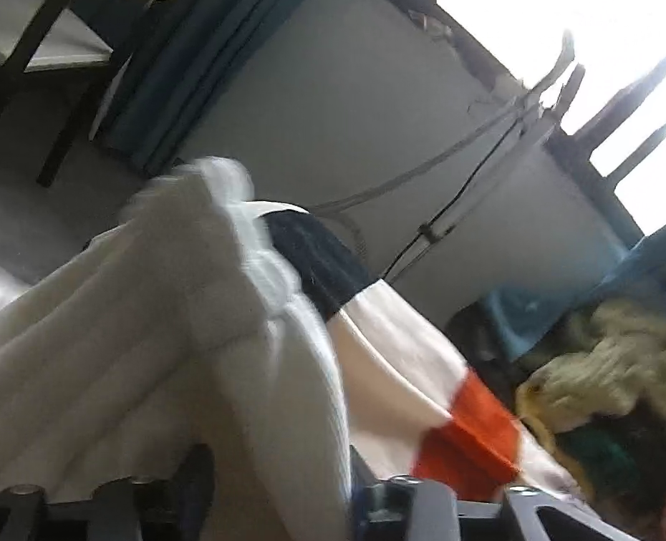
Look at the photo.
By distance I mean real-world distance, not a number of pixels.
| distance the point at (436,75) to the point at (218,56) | 0.67 m |
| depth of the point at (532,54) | 1.60 m |
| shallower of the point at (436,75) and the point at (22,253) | the point at (22,253) |
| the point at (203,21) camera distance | 1.51 m |
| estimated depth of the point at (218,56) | 1.57 m |
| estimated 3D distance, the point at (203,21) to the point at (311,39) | 0.34 m |
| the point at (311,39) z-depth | 1.60 m |
